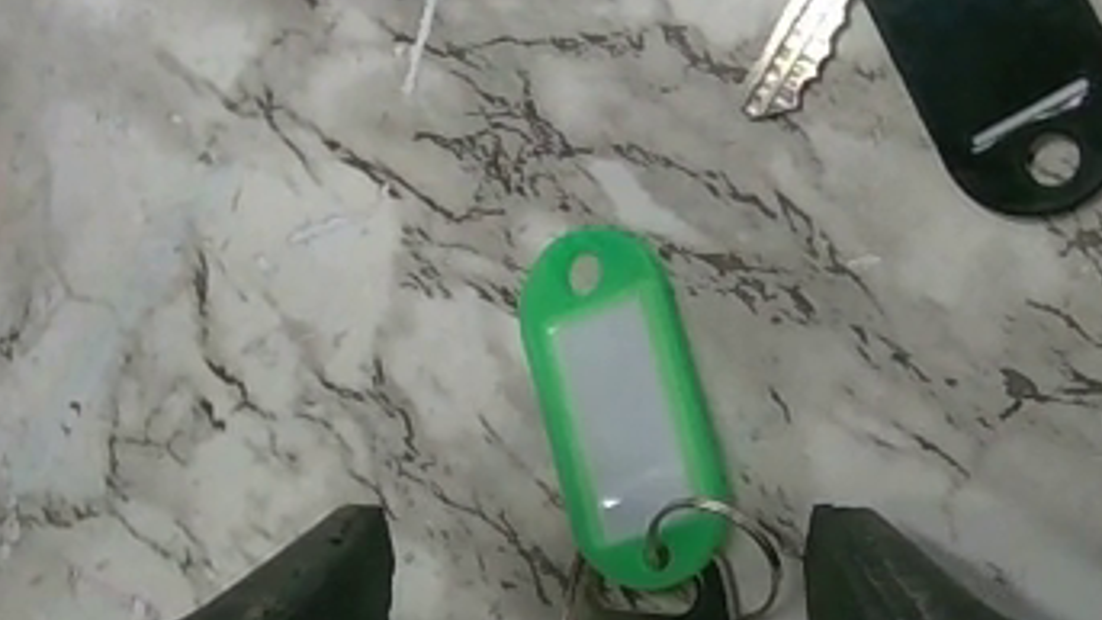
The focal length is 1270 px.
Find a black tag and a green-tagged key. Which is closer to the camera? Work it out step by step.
Black tag: at (981, 11), depth ≈ 14.5 cm
Green-tagged key: at (602, 335), depth ≈ 16.9 cm
Compare the depths: 14.5 < 16.9
Closer to the camera: black tag
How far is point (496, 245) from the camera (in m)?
0.178
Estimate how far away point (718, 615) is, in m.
0.160
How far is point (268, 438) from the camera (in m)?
0.195
